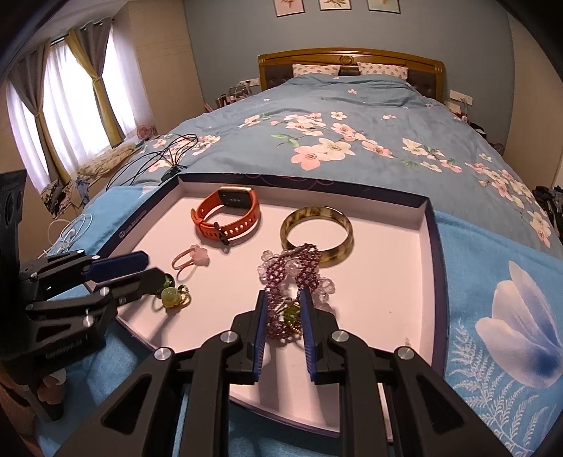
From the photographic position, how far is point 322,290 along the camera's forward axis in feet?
0.43

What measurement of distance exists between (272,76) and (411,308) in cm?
234.3

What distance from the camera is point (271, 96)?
1.24 metres

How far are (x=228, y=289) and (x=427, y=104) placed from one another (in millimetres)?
1700

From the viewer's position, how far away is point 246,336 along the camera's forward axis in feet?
0.27

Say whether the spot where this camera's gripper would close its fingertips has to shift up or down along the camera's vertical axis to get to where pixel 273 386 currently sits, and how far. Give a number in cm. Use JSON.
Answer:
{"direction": "down", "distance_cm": 4.7}

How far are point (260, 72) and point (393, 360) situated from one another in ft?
8.17

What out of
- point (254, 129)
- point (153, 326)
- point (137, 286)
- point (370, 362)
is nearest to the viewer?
point (370, 362)

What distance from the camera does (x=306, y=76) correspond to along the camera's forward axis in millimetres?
1423

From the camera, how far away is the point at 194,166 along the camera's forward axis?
487 millimetres

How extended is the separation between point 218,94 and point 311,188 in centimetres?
278.6

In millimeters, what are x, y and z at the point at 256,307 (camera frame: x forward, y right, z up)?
(105, -13, -32)

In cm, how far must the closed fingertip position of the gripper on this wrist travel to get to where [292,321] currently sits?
1.3

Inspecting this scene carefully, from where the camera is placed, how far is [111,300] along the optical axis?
96 millimetres

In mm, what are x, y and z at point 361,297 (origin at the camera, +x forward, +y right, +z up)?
(140, 55, -37)

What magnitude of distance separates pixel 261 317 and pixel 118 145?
2.66 m

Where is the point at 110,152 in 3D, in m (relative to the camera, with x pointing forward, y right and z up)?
(1.526, -1.756, 0.929)

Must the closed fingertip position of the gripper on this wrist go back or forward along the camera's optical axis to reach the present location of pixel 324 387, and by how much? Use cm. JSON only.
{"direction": "back", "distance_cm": 2.7}

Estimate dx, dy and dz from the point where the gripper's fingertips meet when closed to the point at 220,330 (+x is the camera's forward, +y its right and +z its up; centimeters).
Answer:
(0.7, -4.4, -2.4)

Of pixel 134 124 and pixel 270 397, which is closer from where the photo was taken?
pixel 270 397

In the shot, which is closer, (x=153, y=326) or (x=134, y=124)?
(x=153, y=326)

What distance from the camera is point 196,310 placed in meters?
0.15

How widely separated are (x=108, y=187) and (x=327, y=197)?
3.100ft

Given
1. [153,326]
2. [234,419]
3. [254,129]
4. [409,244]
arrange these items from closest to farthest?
[234,419] < [153,326] < [409,244] < [254,129]

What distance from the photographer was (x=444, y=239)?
0.16 m

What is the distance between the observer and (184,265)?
0.18 meters

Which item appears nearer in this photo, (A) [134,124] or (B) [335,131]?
(B) [335,131]
